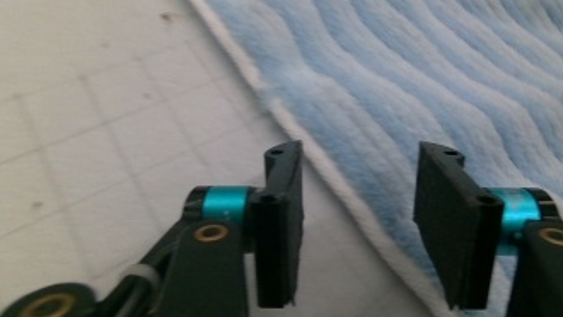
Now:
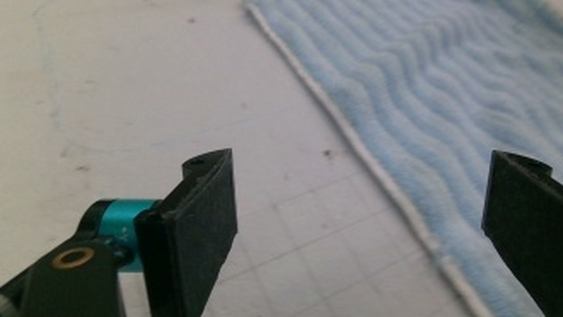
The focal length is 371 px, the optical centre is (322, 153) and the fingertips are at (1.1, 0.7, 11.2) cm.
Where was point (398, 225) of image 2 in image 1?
[239, 88]
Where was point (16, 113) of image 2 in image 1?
out of view
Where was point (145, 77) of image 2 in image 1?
out of view
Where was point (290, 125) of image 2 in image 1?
out of view
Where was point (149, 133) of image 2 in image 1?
out of view
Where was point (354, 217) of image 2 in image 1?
[188, 84]
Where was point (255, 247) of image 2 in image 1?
[46, 125]
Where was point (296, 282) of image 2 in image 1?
[97, 159]
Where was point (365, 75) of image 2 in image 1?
out of view
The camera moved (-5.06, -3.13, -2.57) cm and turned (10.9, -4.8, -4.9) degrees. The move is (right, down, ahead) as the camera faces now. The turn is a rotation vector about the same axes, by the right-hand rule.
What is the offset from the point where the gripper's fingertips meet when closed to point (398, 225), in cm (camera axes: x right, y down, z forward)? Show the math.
Match in image 1: (239, 88)
Lens distortion: small
Corrected for the turn = (239, 88) rotated by (-10.9, 4.8, 4.9) degrees = (275, 154)
Shift in x = 275 - 398 = -123 px
Pixels from centre = 275 - 322 = -47 px
Depth = (focal length * move right - pixels from centre * move ahead) / shift = (371 * (-5.06) - (-47) * (-2.57)) / (-123) = (-1877.26 - 120.79) / (-123) = -1998.05 / (-123) = 16.2 cm
Right of the camera = (x - centre x) * depth / focal length = (398 - 322) * 16.2 / 371 = 3.3 cm
Down from the camera = (y - centre y) * depth / focal length = (225 - 153) * 16.2 / 371 = 3.1 cm
From the fingertips = (right, down, depth) - fingertips = (3.3, 3.1, 16.2) - (1.1, 0.7, 11.2) = (2.2, 2.4, 5.0) cm
Would closing now pinch that exact spot? no
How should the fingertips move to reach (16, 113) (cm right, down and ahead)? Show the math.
Match in image 1: out of view, so can't triangulate
Estimated depth: about 18.3 cm
Right of the camera: about -15.3 cm
Down from the camera: about -2.0 cm
From the fingertips = (right, down, depth) - fingertips = (-15.3, -2.0, 18.3) - (1.1, 0.7, 11.2) = (-16.4, -2.7, 7.1) cm
Would closing now pinch that exact spot? no
